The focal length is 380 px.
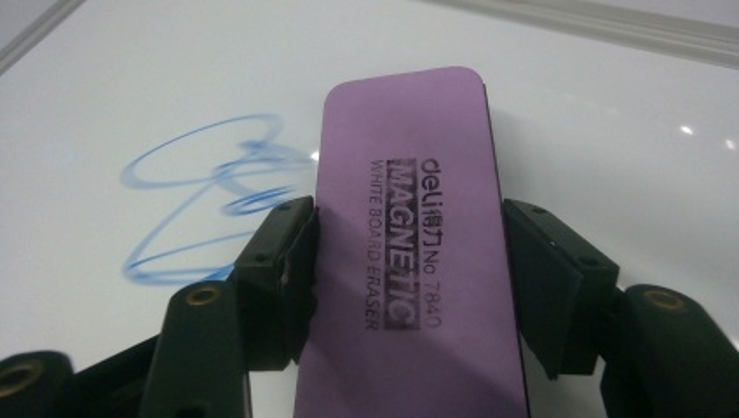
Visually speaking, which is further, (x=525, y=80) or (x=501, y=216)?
(x=525, y=80)

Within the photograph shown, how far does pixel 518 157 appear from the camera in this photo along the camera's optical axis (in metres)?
0.132

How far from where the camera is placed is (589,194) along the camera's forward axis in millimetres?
122

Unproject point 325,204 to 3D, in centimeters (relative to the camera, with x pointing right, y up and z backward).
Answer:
(-1.1, 0.1, -9.4)

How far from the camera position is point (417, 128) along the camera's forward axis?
0.316ft

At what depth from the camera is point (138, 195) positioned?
0.517 ft

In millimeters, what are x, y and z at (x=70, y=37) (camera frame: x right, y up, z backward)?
(-173, 100, -218)

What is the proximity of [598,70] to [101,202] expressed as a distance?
0.207 meters

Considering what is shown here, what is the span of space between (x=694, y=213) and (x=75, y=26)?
0.312m

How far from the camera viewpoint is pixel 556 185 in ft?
0.411

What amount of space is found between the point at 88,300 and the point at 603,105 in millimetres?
203

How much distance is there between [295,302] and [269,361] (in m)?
0.013

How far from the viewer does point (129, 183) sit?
161 mm

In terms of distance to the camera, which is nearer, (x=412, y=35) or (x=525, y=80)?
(x=525, y=80)

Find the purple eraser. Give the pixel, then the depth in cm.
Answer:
(410, 253), 8.5 cm

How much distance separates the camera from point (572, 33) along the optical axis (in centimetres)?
14.9

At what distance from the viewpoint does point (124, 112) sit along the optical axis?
0.182 m

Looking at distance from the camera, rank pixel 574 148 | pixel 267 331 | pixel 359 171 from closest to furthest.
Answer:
pixel 267 331 → pixel 359 171 → pixel 574 148

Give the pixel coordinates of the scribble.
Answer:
(244, 208)
